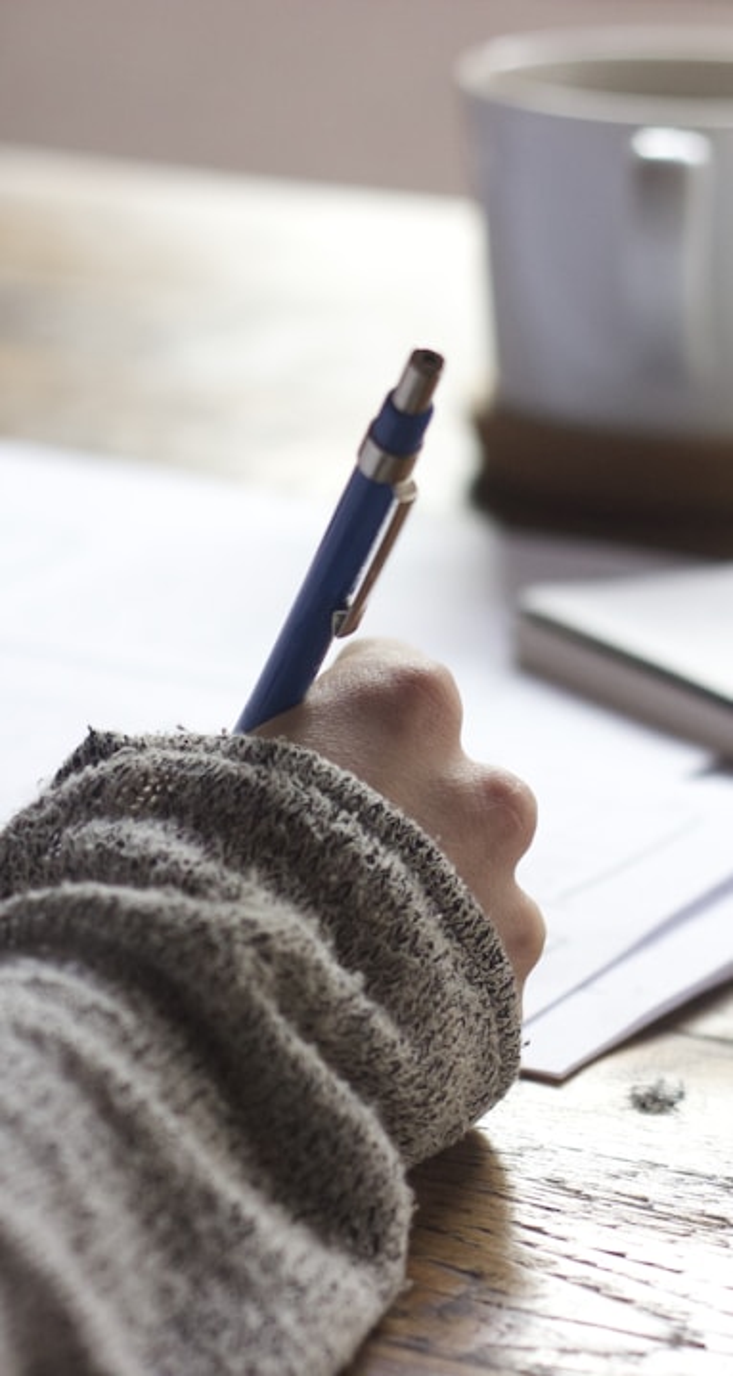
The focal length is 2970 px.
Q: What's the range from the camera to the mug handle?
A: Depth: 33.4 inches.
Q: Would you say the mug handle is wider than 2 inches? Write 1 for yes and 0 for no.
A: 0
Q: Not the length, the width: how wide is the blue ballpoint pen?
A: About 0.4 inches.
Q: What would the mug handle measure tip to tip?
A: I make the mug handle about 2.8 inches.
